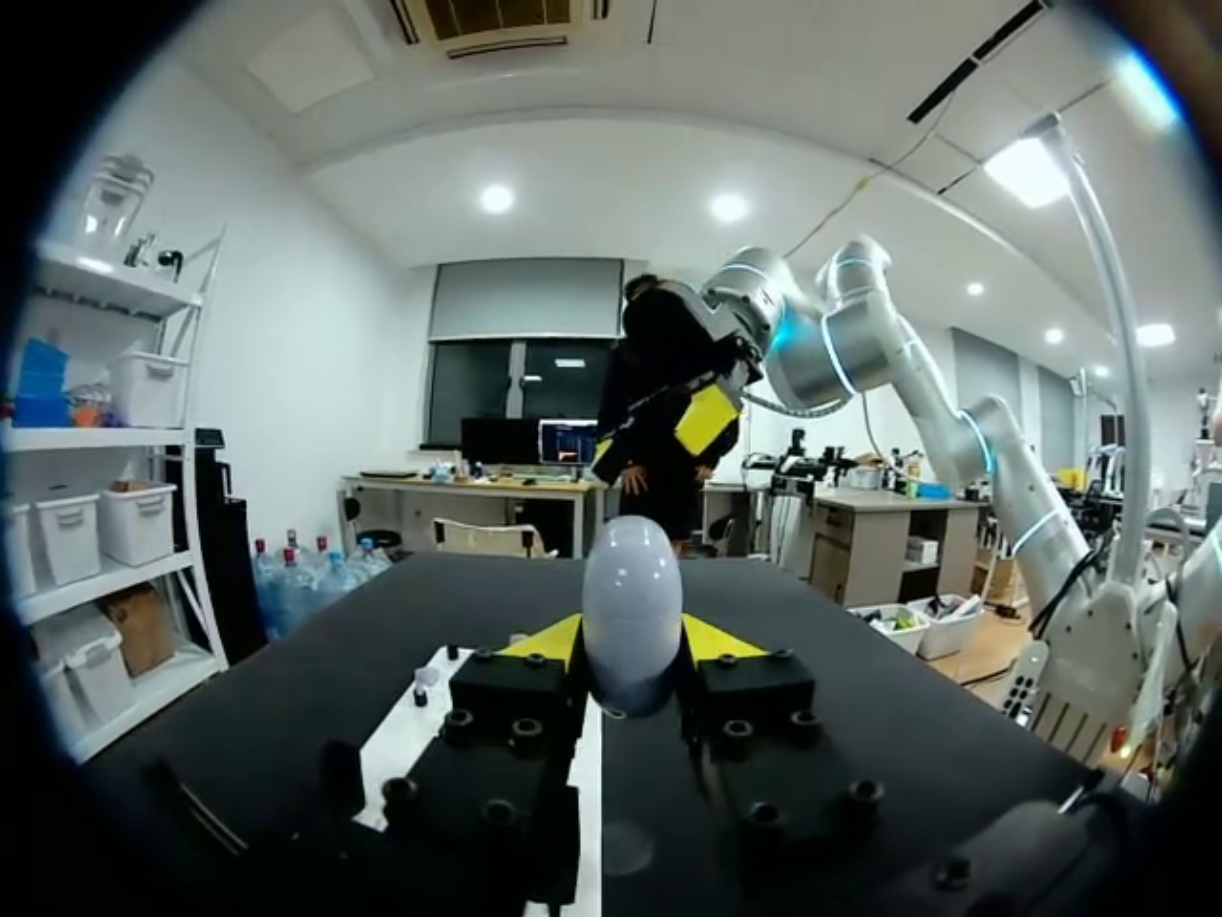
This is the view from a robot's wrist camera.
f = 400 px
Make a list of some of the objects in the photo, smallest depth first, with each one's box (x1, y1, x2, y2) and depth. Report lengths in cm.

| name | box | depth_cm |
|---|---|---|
| white storage bin | [907, 594, 983, 659] | 122.1 |
| white storage bin | [848, 604, 930, 653] | 125.8 |
| plastic water bottle | [317, 550, 361, 609] | 133.6 |
| wooden desk | [342, 476, 605, 558] | 223.7 |
| black computer monitor | [460, 418, 540, 464] | 275.1 |
| black computer monitor | [540, 420, 596, 466] | 283.6 |

